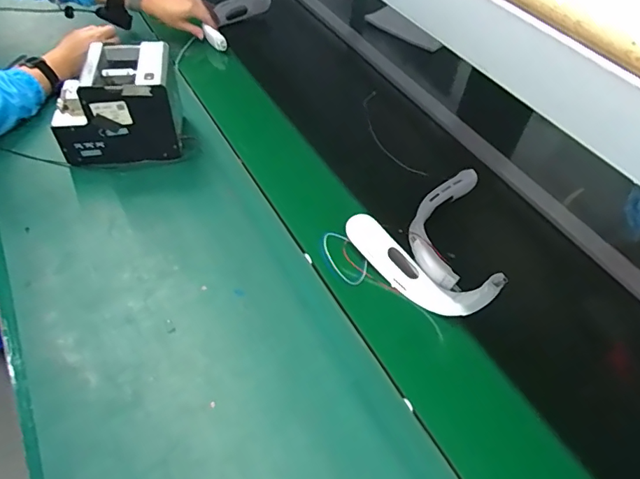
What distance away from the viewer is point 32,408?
1.700 feet

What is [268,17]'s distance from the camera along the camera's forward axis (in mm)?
1170

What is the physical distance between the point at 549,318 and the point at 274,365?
1096mm

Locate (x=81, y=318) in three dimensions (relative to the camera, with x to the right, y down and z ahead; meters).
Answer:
(-0.304, 0.101, 0.592)

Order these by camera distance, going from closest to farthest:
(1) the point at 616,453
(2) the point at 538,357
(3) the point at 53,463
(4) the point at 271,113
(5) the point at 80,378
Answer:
1. (3) the point at 53,463
2. (5) the point at 80,378
3. (4) the point at 271,113
4. (1) the point at 616,453
5. (2) the point at 538,357

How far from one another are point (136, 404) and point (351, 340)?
0.896 feet

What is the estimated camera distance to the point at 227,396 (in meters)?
0.549

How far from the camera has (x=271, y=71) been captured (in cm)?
124.3

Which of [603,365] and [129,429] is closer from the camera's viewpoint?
[129,429]

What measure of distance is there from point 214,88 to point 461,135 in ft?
2.320

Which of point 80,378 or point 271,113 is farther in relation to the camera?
point 271,113

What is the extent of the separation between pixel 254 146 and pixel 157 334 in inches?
25.15

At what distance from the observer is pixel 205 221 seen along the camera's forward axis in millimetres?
709

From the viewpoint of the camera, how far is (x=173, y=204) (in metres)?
0.727

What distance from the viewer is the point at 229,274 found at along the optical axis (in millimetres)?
655

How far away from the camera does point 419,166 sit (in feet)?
4.580

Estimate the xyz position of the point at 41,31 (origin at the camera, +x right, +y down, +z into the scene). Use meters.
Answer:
(-0.599, -0.449, 1.002)

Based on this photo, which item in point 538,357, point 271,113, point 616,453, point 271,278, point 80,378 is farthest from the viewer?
point 538,357

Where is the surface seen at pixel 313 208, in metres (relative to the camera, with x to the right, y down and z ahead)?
(-0.018, -0.081, 1.195)

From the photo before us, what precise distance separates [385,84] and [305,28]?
259mm

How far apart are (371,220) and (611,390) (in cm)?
104.3

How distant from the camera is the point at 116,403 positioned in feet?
1.741
